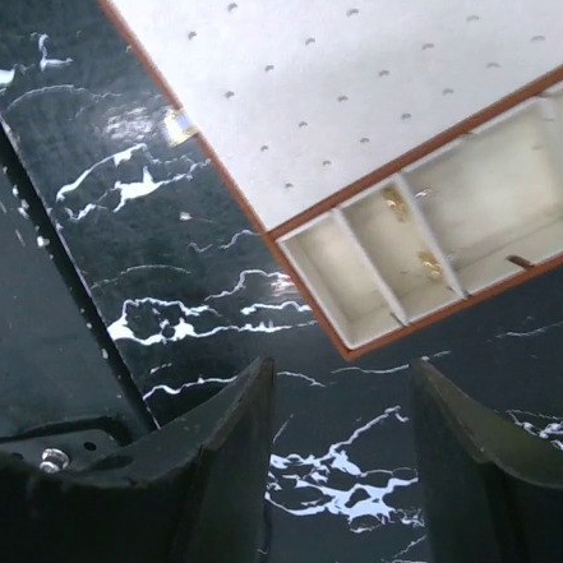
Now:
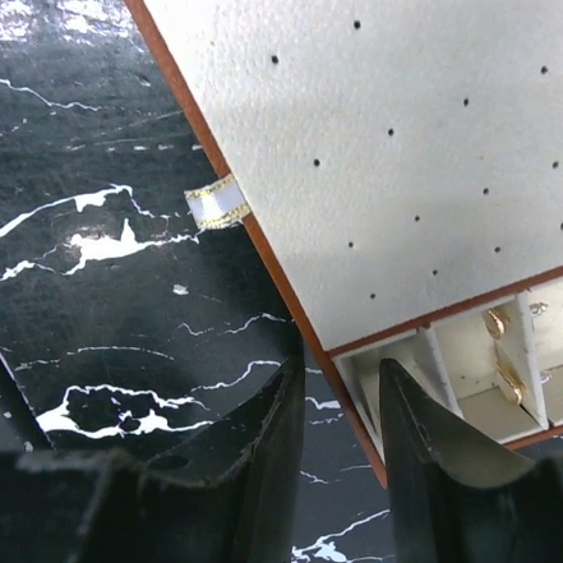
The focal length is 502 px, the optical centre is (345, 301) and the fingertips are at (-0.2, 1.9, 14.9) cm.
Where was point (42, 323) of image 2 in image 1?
[103, 250]
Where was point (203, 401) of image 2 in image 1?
[215, 308]
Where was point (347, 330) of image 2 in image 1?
[279, 213]
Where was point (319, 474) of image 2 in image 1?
[316, 377]
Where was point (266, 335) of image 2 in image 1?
[248, 247]
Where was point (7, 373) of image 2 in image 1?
[86, 291]
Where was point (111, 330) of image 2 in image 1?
[146, 252]
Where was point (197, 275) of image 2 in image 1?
[194, 203]
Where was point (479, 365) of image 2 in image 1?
[409, 258]
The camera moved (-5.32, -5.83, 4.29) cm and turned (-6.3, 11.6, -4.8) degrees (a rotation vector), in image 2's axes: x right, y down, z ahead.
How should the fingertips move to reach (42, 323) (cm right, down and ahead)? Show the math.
Match in image 1: (103, 250)
Lens distortion: small
With the camera's turn undone = (103, 250) rotated by (6.3, -11.6, 4.8) degrees = (-36, 154)
Shift in y = 154 - 323 = -169 px
Pixels from centre = 154 - 301 = -147 px
Depth = (focal length × move down - pixels from centre × move ahead) / shift = (502 × (-5.83) - (-147) × 4.29) / (-169) = (-2926.66 - (-630.63)) / (-169) = -2296.03 / (-169) = 13.6 cm
Right of the camera = (x - centre x) × depth / focal length = (42 - 345) × 13.6 / 502 = -8.2 cm
Down from the camera = (y - centre y) × depth / focal length = (323 - 301) × 13.6 / 502 = 0.6 cm
Offset = (right, down, depth) - fingertips = (-8.2, 0.6, 13.6) - (-0.2, 1.9, 14.9) = (-8.0, -1.3, -1.3) cm
If I closed now, would that point be between the fingertips? no
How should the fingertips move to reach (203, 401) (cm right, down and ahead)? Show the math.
Match in image 1: (215, 308)
Lens distortion: small
With the camera's turn undone = (215, 308) rotated by (6.3, -11.6, 4.8) degrees = (100, 235)
Shift in y = 235 - 401 = -166 px
Pixels from centre = 235 - 301 = -66 px
Depth = (focal length × move down - pixels from centre × move ahead) / shift = (502 × (-5.83) - (-66) × 4.29) / (-166) = (-2926.66 - (-283.14)) / (-166) = -2643.52 / (-166) = 15.9 cm
Right of the camera = (x - centre x) × depth / focal length = (203 - 345) × 15.9 / 502 = -4.5 cm
Down from the camera = (y - centre y) × depth / focal length = (401 - 301) × 15.9 / 502 = 3.2 cm
Offset = (right, down, depth) - fingertips = (-4.5, 3.2, 15.9) - (-0.2, 1.9, 14.9) = (-4.3, 1.3, 1.0) cm
If I closed now, would that point be between the fingertips? maybe
